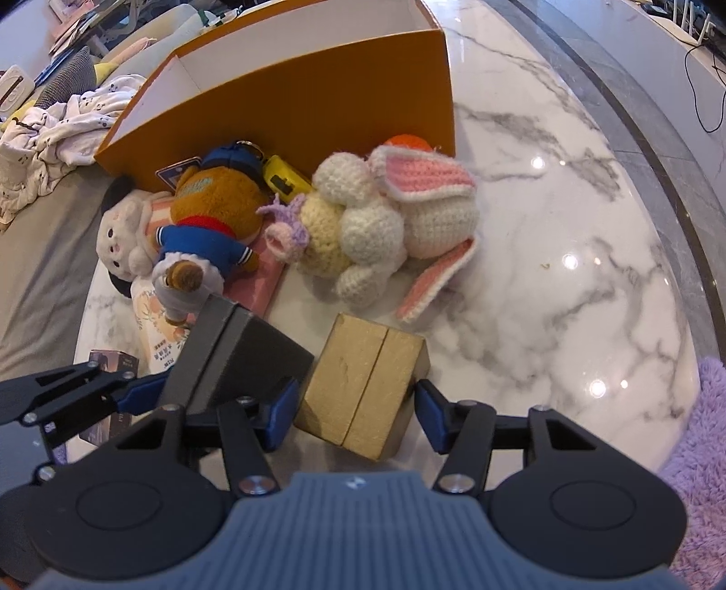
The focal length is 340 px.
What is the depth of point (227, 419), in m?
0.086
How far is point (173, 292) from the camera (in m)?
0.180
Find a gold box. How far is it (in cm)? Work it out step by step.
Location: (356, 404)
Edge pixels: (341, 446), (389, 327)
Size in pixels = √((389 - 341)² + (446 - 327)²) = 128 px
Actual size ≈ 5.3 cm
Distance from the camera = focal length · actual size / size in pixels = 340 · 5.3 / 128 = 14.1 cm
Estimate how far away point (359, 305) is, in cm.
21.0
